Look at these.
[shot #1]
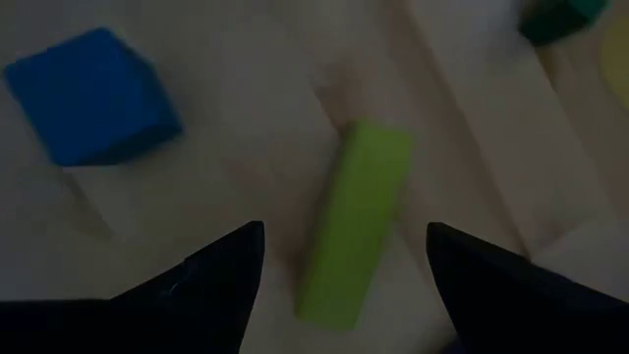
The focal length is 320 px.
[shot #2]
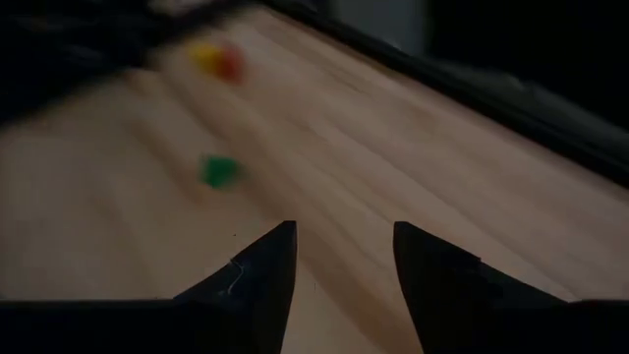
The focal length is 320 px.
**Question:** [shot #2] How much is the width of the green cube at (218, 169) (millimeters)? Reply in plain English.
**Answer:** Something like 43 mm.

